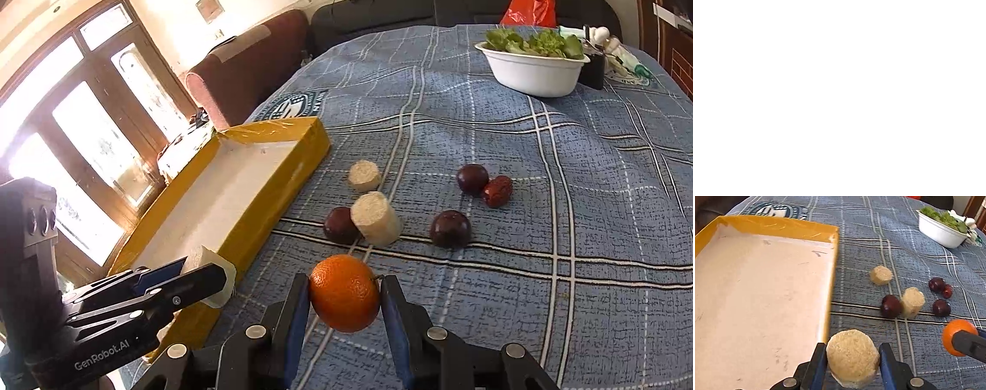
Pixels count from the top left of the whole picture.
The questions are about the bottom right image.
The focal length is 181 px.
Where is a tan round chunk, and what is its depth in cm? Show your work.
Location: (853, 363)
Edges: (829, 368), (877, 349)
Apparent size = sqrt((877 - 829)**2 + (368 - 349)**2) = 52 px
True size ~ 3.3 cm
Depth = focal length * true size / apparent size = 181 * 3.3 / 52 = 11.5 cm
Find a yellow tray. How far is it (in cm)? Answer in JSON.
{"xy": [829, 290], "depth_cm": 19.0}
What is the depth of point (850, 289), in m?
0.246
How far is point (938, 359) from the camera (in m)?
0.200
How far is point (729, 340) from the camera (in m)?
0.156
